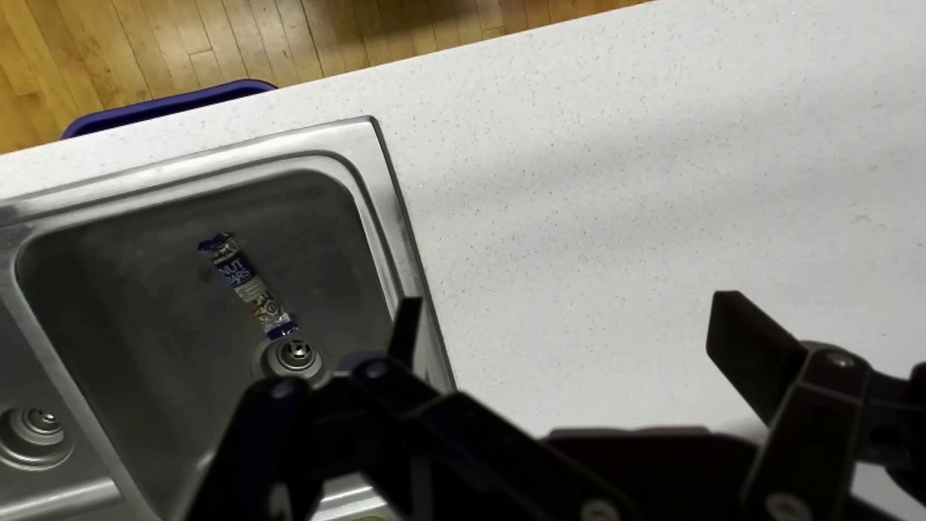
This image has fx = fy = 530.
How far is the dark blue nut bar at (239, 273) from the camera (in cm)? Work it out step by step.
True size ~ 16.0 cm
Edges: (212, 239), (287, 333)
Size in the image = sqrt((287 - 212)**2 + (333 - 239)**2) = 120 px
Depth = focal length * true size / size in the image = 530 * 16.0 / 120 = 70.7 cm
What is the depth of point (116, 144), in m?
0.508
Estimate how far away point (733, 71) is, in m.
0.552
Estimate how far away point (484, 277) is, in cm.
60.1
